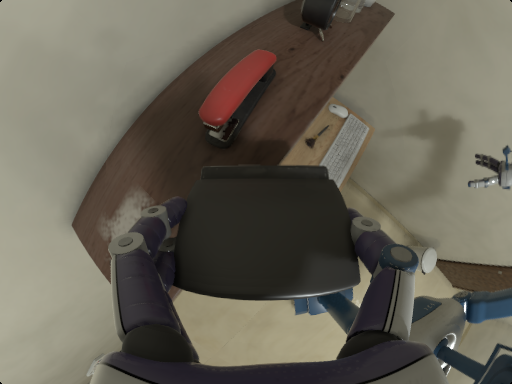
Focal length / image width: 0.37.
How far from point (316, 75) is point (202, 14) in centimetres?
20.2

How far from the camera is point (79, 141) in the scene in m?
0.172

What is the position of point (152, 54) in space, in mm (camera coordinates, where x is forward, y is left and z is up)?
(187, 141, 187)

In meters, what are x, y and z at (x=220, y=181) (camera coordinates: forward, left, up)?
(0.139, 0.026, 0.008)

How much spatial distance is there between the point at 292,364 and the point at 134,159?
0.283 metres

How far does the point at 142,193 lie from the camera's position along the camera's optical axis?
22.3cm

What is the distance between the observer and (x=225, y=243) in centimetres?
10.3

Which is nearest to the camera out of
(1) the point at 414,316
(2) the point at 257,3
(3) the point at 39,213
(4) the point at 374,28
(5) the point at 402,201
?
(3) the point at 39,213

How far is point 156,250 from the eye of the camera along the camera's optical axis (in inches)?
3.18

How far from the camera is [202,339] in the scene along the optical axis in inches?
58.00

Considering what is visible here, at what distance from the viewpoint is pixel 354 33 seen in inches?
10.76

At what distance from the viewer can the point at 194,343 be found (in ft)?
4.800

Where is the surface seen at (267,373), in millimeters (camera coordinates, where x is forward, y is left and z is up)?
(25, -2, -34)

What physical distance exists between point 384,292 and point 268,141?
0.207 m

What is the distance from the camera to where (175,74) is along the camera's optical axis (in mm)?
251

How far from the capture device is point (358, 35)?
0.272 metres

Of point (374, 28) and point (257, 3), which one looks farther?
point (374, 28)

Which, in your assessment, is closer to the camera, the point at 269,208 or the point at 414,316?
the point at 269,208

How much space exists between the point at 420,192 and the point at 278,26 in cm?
139.5

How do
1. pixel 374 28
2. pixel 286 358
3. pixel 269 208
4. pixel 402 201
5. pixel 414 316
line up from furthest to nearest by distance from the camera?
pixel 286 358
pixel 402 201
pixel 414 316
pixel 374 28
pixel 269 208

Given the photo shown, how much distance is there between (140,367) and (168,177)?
230mm

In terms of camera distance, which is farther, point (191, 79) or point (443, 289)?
point (443, 289)

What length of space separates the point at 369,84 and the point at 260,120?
0.852m
